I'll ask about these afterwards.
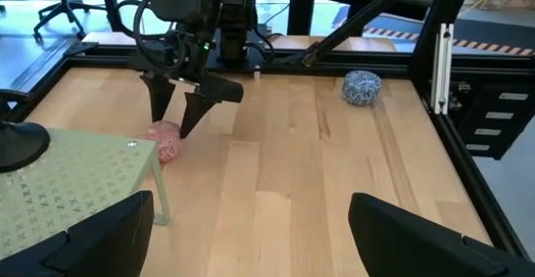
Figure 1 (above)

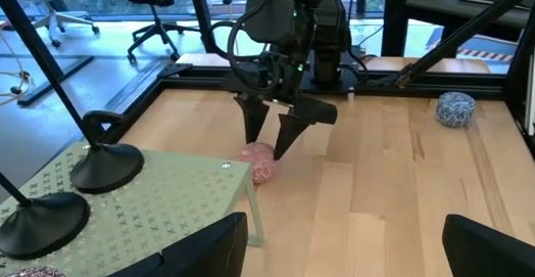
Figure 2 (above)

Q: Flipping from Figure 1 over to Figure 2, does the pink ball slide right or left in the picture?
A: Right.
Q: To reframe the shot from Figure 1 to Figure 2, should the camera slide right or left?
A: Left.
